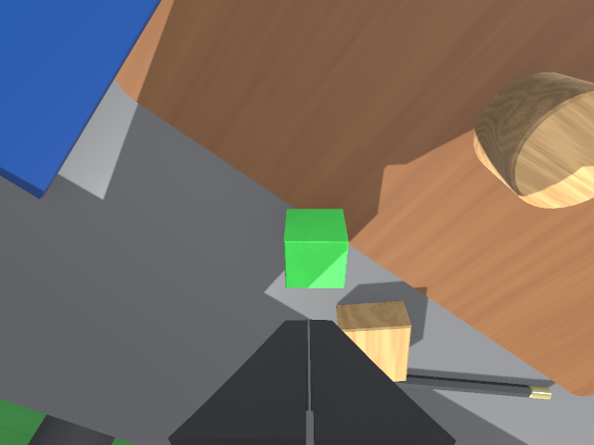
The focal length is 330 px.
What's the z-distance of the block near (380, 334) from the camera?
16.8 centimeters.

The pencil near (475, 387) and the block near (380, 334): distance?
9.8 centimeters.

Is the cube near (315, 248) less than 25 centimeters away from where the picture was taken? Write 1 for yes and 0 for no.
1

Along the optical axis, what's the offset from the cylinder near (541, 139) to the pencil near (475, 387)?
11.6 centimeters.

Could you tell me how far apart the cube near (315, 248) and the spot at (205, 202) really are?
5.6 centimeters.

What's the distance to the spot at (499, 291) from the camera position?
17.0 centimeters.

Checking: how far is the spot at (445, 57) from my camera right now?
11.2 centimeters.

